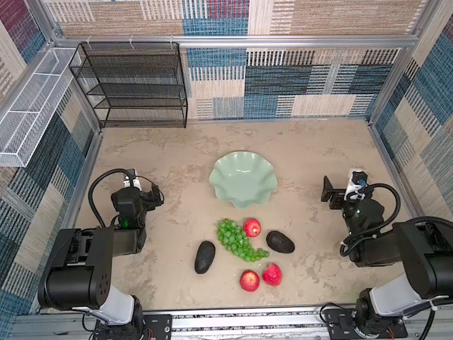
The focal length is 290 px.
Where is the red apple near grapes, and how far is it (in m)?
(252, 227), 0.878 m
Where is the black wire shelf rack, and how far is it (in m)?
(127, 85), 1.122 m
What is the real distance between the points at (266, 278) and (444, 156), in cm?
64.9
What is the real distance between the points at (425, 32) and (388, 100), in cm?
28.9
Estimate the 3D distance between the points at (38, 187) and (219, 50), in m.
0.735
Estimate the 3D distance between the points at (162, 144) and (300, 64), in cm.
62.0
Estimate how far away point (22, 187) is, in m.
0.814
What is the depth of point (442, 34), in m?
0.866
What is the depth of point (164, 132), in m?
1.202
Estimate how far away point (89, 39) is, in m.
0.935
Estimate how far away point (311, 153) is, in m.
1.125
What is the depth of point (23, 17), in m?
0.830
